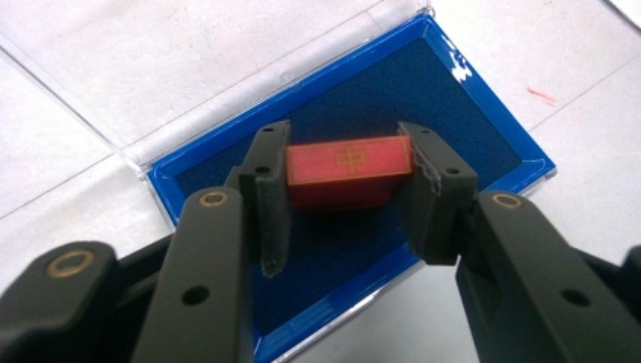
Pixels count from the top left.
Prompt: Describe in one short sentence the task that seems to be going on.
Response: The gripper seems to be moving a red block over an open blue case, either placing it there or lifting it away.

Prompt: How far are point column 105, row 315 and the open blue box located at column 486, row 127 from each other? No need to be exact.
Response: 133 mm

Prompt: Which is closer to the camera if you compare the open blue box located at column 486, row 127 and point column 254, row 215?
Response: point column 254, row 215

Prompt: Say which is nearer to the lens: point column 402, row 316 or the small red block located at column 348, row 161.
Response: the small red block located at column 348, row 161

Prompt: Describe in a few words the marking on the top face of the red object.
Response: A faint yellowish cross-like symbol

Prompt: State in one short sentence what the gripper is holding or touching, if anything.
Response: The gripper is holding a small red block between its two black fingers.

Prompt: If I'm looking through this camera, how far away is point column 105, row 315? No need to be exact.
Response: 57 mm

